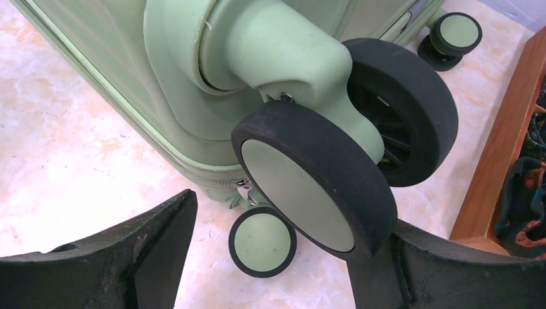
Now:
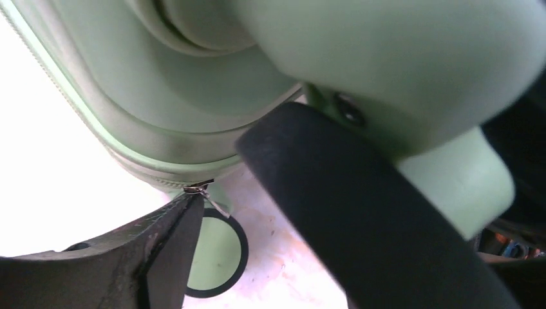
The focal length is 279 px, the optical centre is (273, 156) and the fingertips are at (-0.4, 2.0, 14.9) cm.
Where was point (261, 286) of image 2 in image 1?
[315, 265]
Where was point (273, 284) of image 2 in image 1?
[326, 262]
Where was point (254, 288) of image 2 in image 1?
[310, 267]
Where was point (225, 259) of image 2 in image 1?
[279, 245]
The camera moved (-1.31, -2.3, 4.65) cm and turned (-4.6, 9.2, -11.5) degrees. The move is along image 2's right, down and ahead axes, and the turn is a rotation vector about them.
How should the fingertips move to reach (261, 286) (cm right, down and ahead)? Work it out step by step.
Same point in image 1: (315, 265)
Lens distortion: small
Corrected for the turn = (315, 265) rotated by (4.6, -9.2, 11.5) degrees = (250, 241)
Disparity in y = 241 − 286 = -45 px
Pixels from centre = 241 − 156 = 85 px
Depth = (focal length × move down − pixels from centre × move ahead) ÷ disparity = (279 × (-2.3) − 85 × 4.65) ÷ (-45) = (-641.7 − 395.25) ÷ (-45) = -1036.95 ÷ (-45) = 23.0 cm
Right of the camera = (x − centre x) × depth ÷ focal length = (261 − 273) × 23.0 ÷ 279 = -1.0 cm
Down from the camera = (y − centre y) × depth ÷ focal length = (286 − 156) × 23.0 ÷ 279 = 10.7 cm
From the fingertips = (right, down, depth) − fingertips = (-1.0, 10.7, 23.0) − (-0.4, 2.0, 14.9) = (-0.6, 8.7, 8.1) cm
Between the fingers? no
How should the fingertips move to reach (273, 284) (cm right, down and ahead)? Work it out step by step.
Same point in image 1: (326, 262)
Lens distortion: small
Corrected for the turn = (326, 262) rotated by (4.6, -9.2, 11.5) degrees = (261, 240)
Disparity in y = 240 − 284 = -44 px
Pixels from centre = 240 − 156 = 84 px
Depth = (focal length × move down − pixels from centre × move ahead) ÷ disparity = (279 × (-2.3) − 84 × 4.65) ÷ (-44) = (-641.7 − 390.6) ÷ (-44) = -1032.3 ÷ (-44) = 23.5 cm
Right of the camera = (x − centre x) × depth ÷ focal length = (273 − 273) × 23.5 ÷ 279 = 0.0 cm
Down from the camera = (y − centre y) × depth ÷ focal length = (284 − 156) × 23.5 ÷ 279 = 10.8 cm
From the fingertips = (right, down, depth) − fingertips = (0.0, 10.8, 23.5) − (-0.4, 2.0, 14.9) = (0.4, 8.8, 8.6) cm
Between the fingers? no
